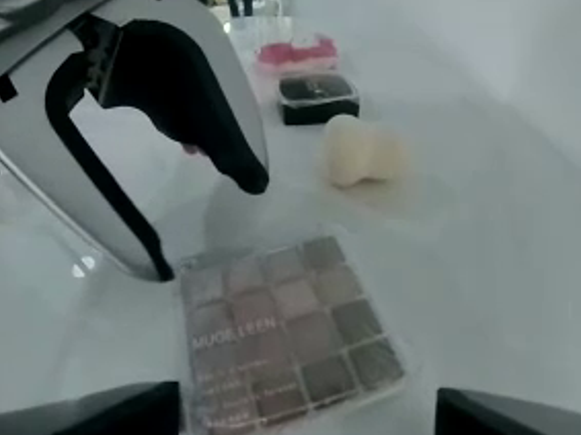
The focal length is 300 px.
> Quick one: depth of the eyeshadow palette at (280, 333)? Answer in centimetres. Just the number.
12.5
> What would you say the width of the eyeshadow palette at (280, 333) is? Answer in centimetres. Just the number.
8.3
